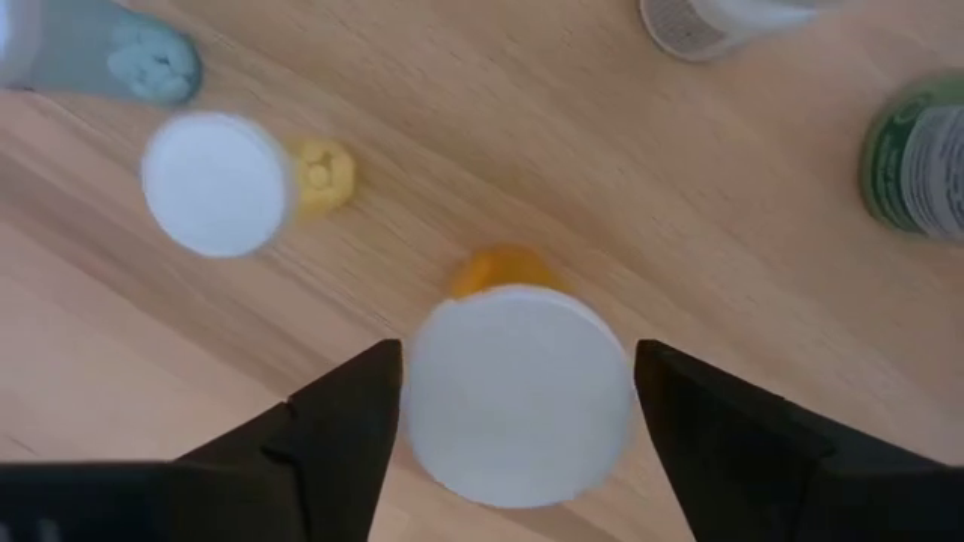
Trimming a strip off just one side edge, which side, left or right, would you crop to cut out the white cap at pixel (x=520, y=396) but keep the green-capped bottle at pixel (x=912, y=163)? Left
Suppose I flip the picture like a mirror. Where does the green-capped bottle at pixel (x=912, y=163) land relative to the white cap at pixel (x=520, y=396): right or left? Left
A curtain is lowered over the photo from its top edge. Which of the green-capped bottle at pixel (x=912, y=163) or the white cap at pixel (x=520, y=396) gets covered first? The green-capped bottle
